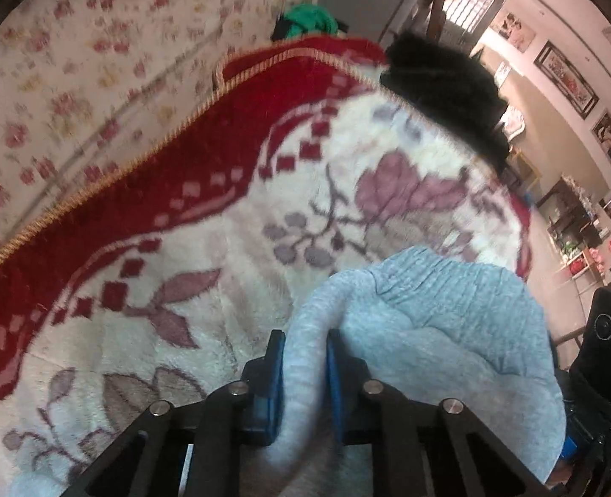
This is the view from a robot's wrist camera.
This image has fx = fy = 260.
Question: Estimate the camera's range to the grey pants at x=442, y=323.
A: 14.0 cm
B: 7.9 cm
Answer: A

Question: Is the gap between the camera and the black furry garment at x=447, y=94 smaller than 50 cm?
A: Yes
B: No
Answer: A

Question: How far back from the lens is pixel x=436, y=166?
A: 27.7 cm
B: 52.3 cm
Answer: A

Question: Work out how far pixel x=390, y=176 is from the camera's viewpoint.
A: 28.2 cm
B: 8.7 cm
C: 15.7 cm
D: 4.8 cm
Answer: A

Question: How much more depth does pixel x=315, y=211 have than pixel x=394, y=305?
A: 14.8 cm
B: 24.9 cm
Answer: A

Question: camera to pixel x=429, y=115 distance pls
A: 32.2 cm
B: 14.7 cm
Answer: A

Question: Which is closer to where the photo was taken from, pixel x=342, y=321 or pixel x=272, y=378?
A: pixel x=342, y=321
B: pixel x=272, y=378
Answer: B

